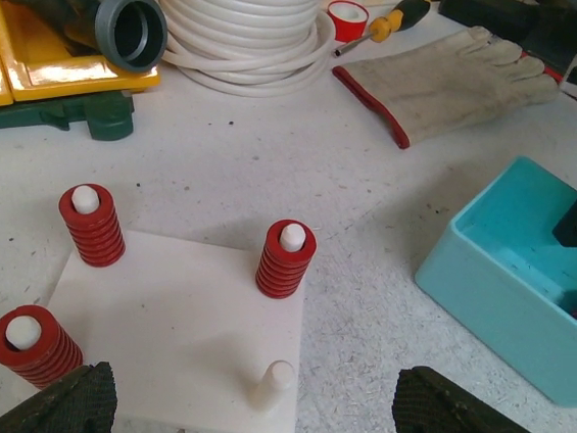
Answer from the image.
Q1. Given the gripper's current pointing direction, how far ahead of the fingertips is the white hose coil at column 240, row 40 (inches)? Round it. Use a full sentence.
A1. Measured along the approach axis, the fingertips are short of the white hose coil at column 240, row 40 by 13 in.

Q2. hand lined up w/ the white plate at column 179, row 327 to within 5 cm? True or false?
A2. false

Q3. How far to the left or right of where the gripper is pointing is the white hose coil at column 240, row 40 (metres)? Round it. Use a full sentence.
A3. To line the gripper up with the white hose coil at column 240, row 40, it needs to move 0.02 m left.

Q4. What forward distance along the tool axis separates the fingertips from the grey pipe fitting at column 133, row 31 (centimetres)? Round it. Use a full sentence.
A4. Depth-wise, along the approach, the grey pipe fitting at column 133, row 31 lies in front of the fingers by 29 cm.

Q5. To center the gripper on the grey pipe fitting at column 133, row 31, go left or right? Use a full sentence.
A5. The grey pipe fitting at column 133, row 31 is positioned to the gripper's left.

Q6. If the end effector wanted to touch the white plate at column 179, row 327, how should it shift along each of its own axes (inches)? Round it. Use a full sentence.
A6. The TCP reaches the white plate at column 179, row 327 after a tool-frame translation of 2 in left, 3 in down and 5 in forward.

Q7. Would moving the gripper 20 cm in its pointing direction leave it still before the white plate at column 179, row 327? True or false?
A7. false

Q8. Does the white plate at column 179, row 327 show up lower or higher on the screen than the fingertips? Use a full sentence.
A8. In the picture, the white plate at column 179, row 327 appears higher than the fingertips.

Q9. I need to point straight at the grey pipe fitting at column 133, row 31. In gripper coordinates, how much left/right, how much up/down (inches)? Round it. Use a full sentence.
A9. To center the grey pipe fitting at column 133, row 31 on the tool axis, the gripper moves 4 in left and 4 in up.

